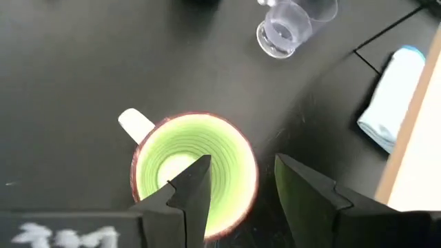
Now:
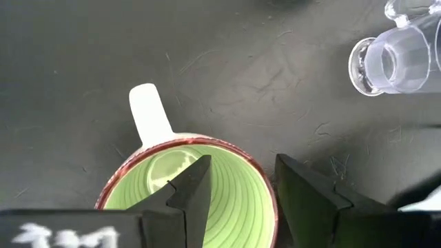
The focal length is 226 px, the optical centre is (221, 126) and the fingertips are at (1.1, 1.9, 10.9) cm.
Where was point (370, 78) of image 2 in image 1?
[279, 46]
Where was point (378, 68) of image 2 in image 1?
[279, 38]
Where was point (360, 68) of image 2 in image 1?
[269, 43]
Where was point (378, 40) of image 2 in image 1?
[267, 21]
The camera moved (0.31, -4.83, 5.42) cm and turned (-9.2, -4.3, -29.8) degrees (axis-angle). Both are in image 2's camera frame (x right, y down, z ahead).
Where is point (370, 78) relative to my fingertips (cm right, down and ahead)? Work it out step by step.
Match in image 1: (279, 46)
Lens distortion: small
With the camera's turn undone = (279, 46) rotated by (9.2, 4.3, 29.8) degrees = (346, 50)
Disparity in y = 50 − 78 = -28 px
Pixels from centre = 50 − 126 = -76 px
Depth = (focal length × move down − pixels from centre × move ahead) ÷ disparity = (226 × (-4.83) − (-76) × 5.42) ÷ (-28) = (-1091.58 − (-411.92)) ÷ (-28) = -679.66 ÷ (-28) = 24.3 cm
Right of the camera ≈ 16.2 cm
Down from the camera ≈ -5.1 cm
From the fingertips = (right, down, depth) − fingertips = (16.2, -5.1, 24.3) − (1.1, 1.9, 10.9) = (15.1, -7.0, 13.4) cm
Is that point where the fingertips would close? no
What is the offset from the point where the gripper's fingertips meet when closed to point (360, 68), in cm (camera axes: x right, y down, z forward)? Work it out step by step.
Match in image 1: (269, 43)
Lens distortion: small
With the camera's turn undone = (269, 43) rotated by (9.2, 4.3, 29.8) degrees = (338, 42)
Disparity in y = 42 − 68 = -26 px
Pixels from centre = 42 − 126 = -84 px
Depth = (focal length × move down − pixels from centre × move ahead) ÷ disparity = (226 × (-4.83) − (-84) × 5.42) ÷ (-26) = (-1091.58 − (-455.28)) ÷ (-26) = -636.3 ÷ (-26) = 24.5 cm
Right of the camera ≈ 15.3 cm
Down from the camera ≈ -6.3 cm
From the fingertips = (right, down, depth) − fingertips = (15.3, -6.3, 24.5) − (1.1, 1.9, 10.9) = (14.2, -8.2, 13.6) cm
Is that point where the fingertips would close? no
